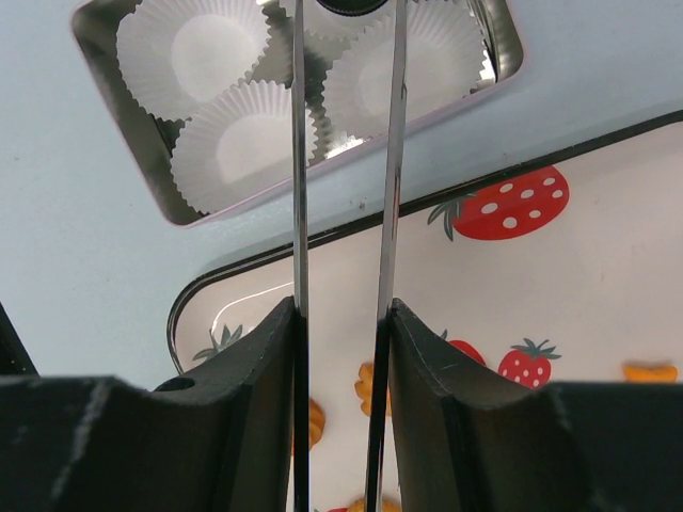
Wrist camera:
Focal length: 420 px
What distance separates pixel (295, 269) from the camera? Roughly is fine.
Answer:
24 centimetres
distance camera pixel (253, 334)
Roughly is fine.
Answer:
11 centimetres
From pixel (129, 233), how far is pixel (253, 334)? Roughly is fine.
Answer:
19 centimetres
